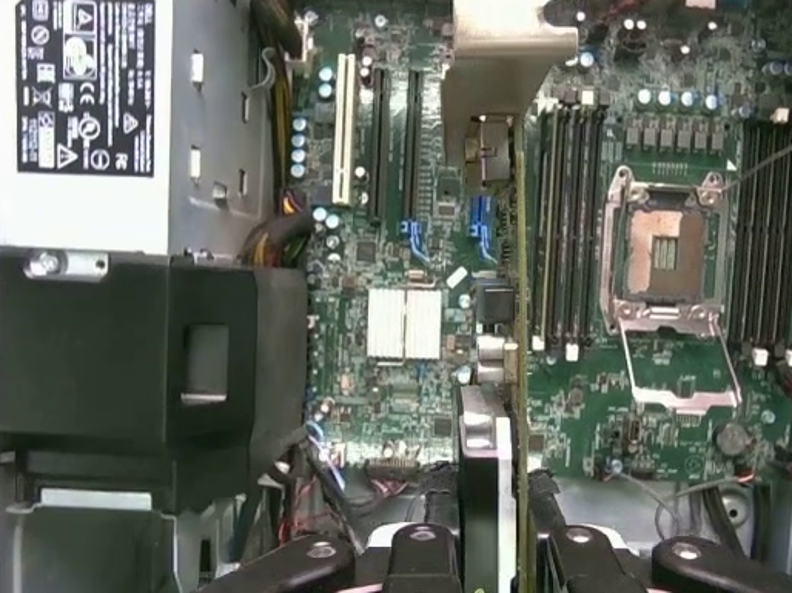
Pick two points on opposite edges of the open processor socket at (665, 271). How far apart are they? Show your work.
True span ≈ 13.7 cm
Edge pixels: (660, 183), (674, 411)
Apparent span = √((674 - 660)² + (411 - 183)²) = 228 px
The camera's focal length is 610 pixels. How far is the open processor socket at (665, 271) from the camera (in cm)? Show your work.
Distance from the camera = focal length × true span / apparent span = 610 × 13.7 / 228 = 36.7 cm
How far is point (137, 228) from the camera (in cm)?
22.4
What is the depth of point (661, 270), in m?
0.372
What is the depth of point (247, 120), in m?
0.311
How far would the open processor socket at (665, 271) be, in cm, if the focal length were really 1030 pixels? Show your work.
Distance from the camera = focal length × true span / apparent span = 1030 × 13.7 / 228 = 61.9 cm
